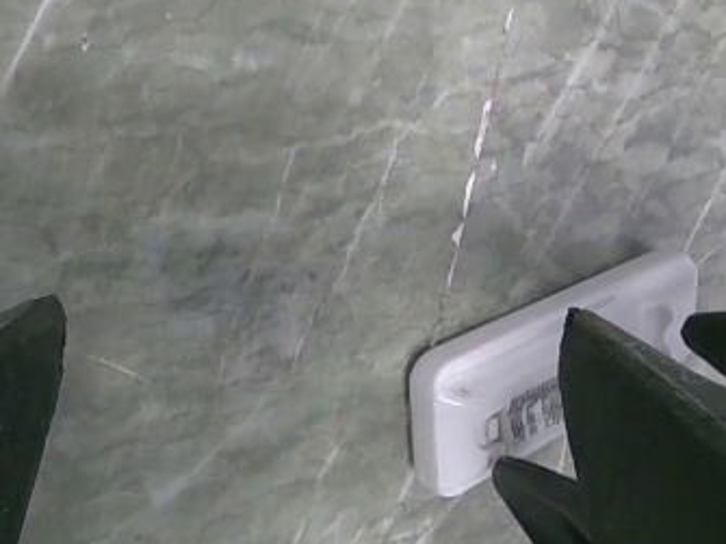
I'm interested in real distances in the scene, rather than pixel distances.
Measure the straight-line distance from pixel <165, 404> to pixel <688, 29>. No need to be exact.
Around 0.23 metres, point to point.

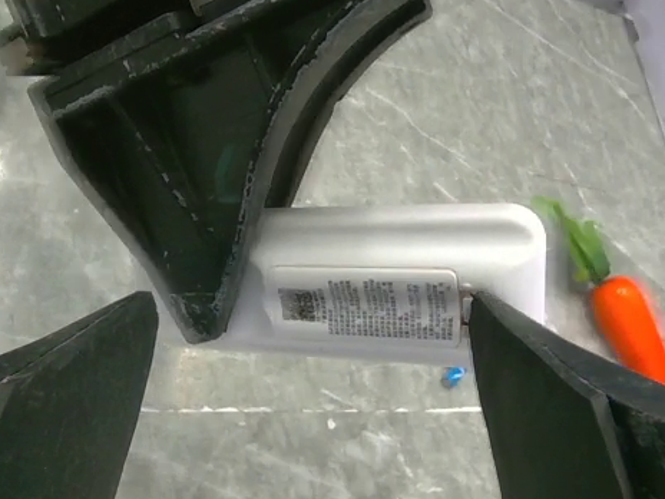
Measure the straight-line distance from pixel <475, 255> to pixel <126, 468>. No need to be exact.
Around 0.26 metres, point to point.

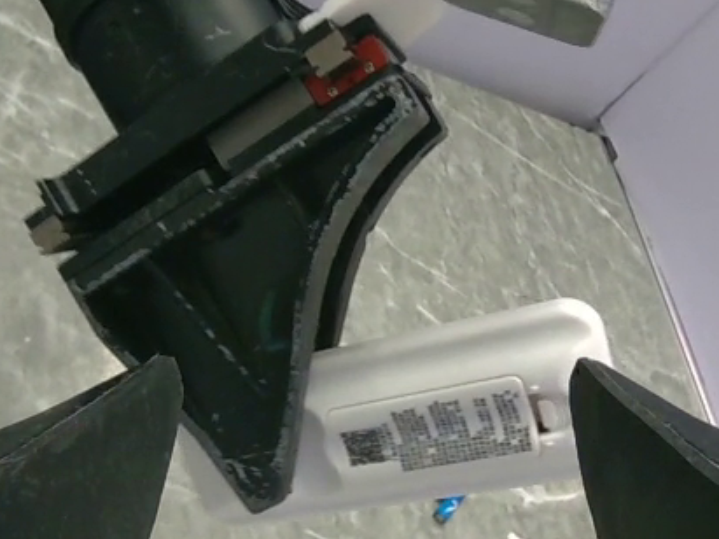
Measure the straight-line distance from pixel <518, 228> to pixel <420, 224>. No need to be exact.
Around 0.13 metres, point to point.

